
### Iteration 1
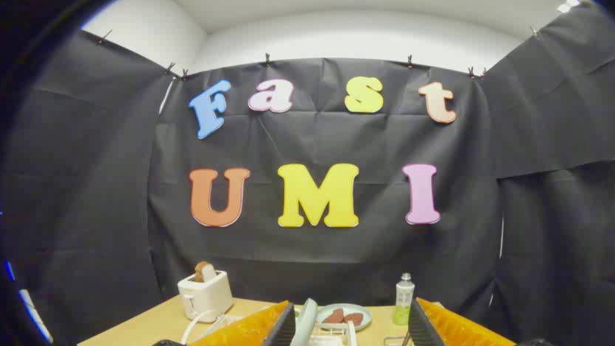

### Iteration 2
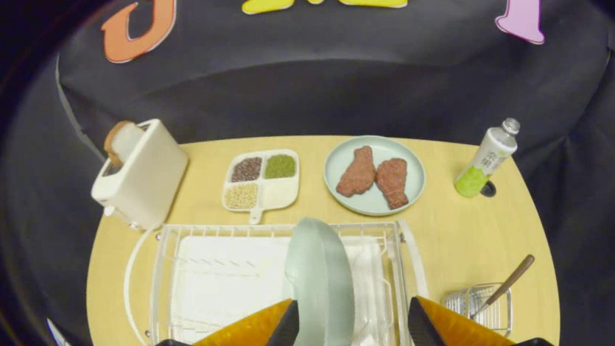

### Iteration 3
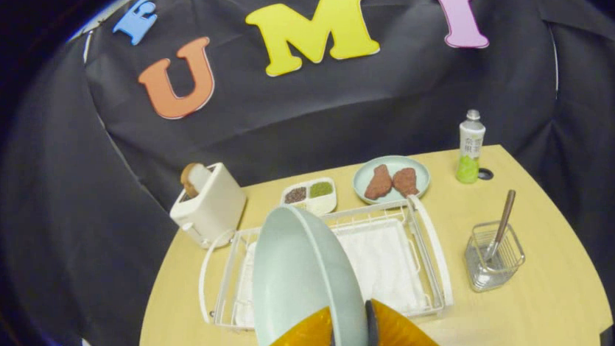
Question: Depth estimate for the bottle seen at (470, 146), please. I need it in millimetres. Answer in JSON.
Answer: {"answer_mm": 455}

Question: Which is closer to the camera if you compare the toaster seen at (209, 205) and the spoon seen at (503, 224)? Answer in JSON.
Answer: {"answer": "spoon"}

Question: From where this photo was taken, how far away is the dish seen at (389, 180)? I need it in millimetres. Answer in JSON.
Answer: {"answer_mm": 609}

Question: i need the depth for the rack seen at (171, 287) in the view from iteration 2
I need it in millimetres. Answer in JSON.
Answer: {"answer_mm": 343}

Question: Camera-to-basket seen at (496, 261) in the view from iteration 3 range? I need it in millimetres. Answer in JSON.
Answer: {"answer_mm": 279}

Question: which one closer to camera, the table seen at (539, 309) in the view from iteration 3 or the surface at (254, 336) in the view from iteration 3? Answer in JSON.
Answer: {"answer": "table seen at (539, 309) in the view from iteration 3"}

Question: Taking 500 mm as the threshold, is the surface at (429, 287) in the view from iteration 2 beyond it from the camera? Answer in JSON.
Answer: {"answer": false}

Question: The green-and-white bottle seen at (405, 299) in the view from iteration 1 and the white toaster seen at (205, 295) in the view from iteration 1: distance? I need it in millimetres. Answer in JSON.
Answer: {"answer_mm": 654}

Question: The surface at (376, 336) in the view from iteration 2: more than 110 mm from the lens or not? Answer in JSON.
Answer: {"answer": true}

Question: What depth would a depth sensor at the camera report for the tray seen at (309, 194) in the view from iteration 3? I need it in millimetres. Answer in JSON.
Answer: {"answer_mm": 678}

